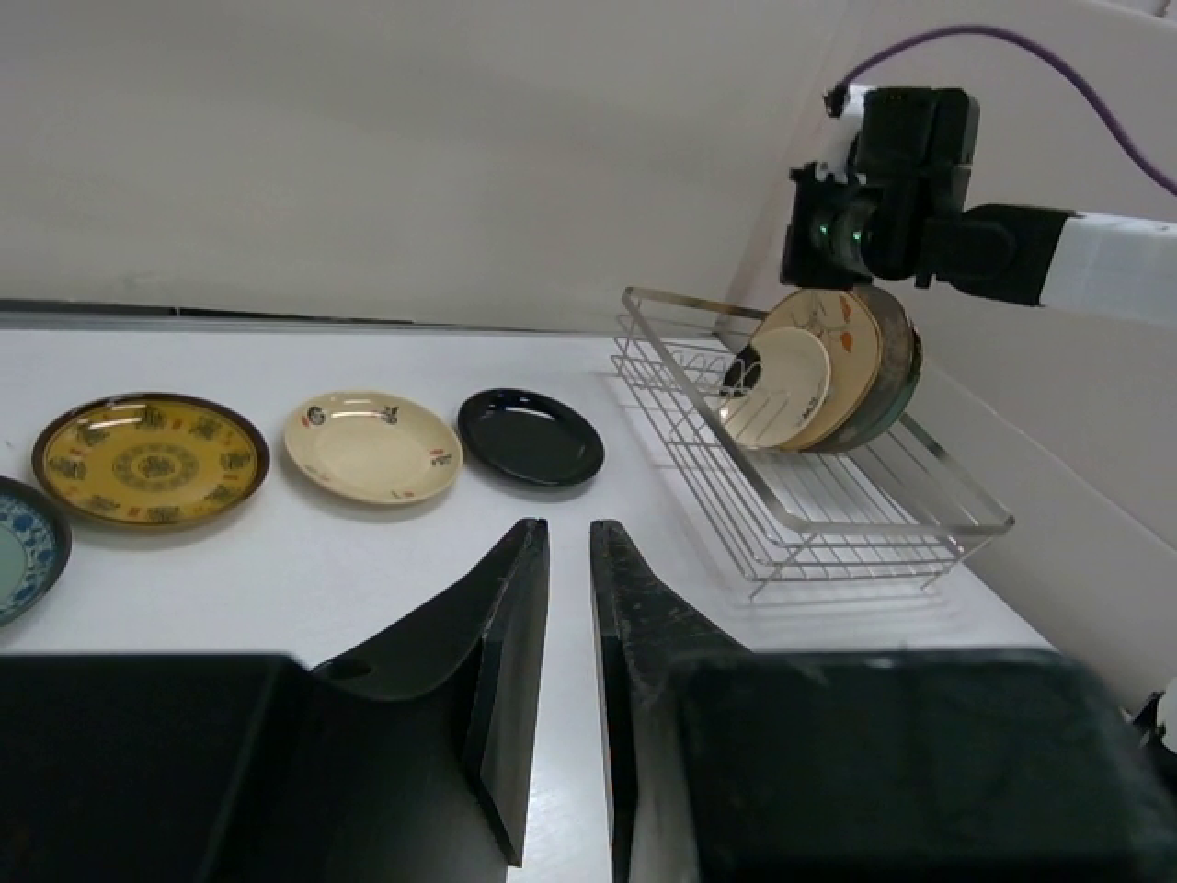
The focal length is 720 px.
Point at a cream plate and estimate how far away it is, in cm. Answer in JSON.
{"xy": [786, 396], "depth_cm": 84.9}
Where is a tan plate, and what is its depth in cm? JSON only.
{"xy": [377, 449], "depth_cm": 62.9}
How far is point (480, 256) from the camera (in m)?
0.84
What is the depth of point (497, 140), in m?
0.76
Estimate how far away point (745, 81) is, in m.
0.88
